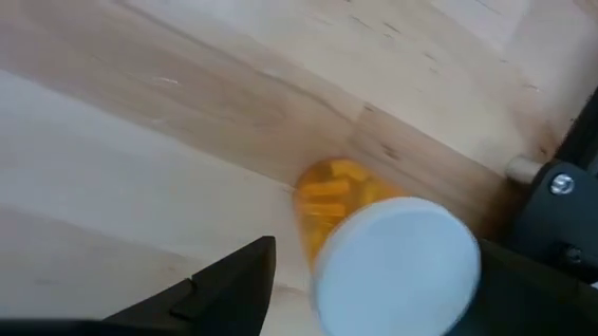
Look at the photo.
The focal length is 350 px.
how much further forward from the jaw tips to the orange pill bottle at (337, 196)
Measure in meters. 0.023 m.
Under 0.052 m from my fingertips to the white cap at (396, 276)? Yes.
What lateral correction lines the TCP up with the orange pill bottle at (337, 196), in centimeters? 1.1 cm to the left.
